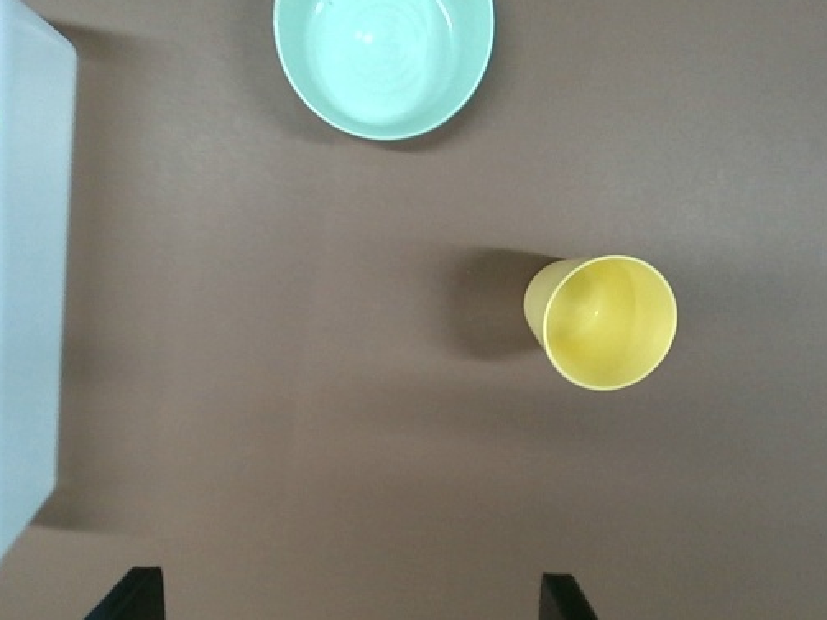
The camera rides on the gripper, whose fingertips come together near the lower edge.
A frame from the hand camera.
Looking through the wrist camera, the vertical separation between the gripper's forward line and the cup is 70 mm up.
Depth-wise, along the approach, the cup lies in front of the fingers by 262 mm.
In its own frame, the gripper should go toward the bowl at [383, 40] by 4 mm right and 240 mm up.
